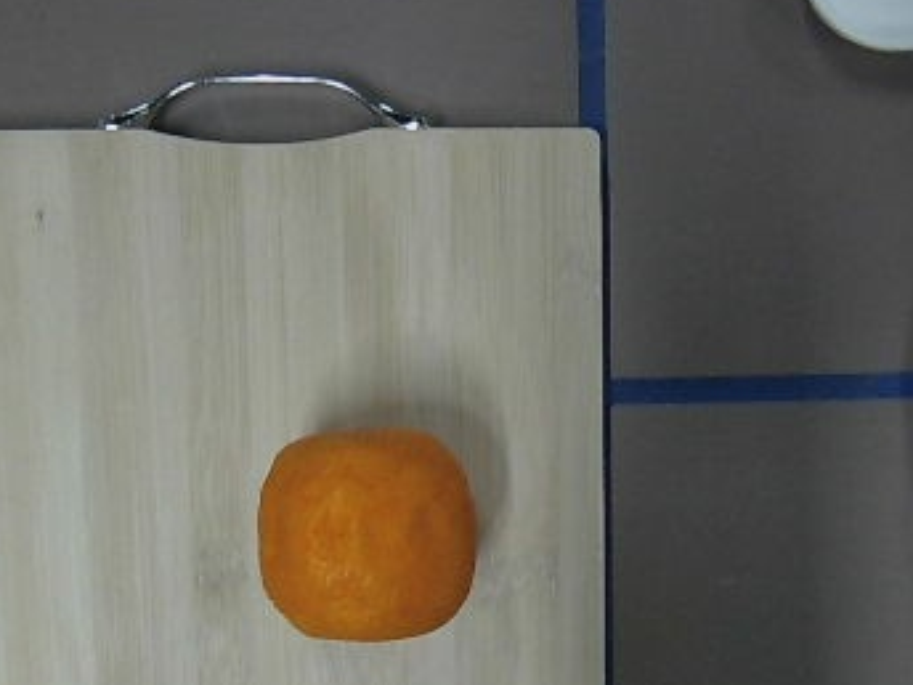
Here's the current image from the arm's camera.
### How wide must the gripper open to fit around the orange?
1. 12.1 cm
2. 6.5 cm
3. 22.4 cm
2.

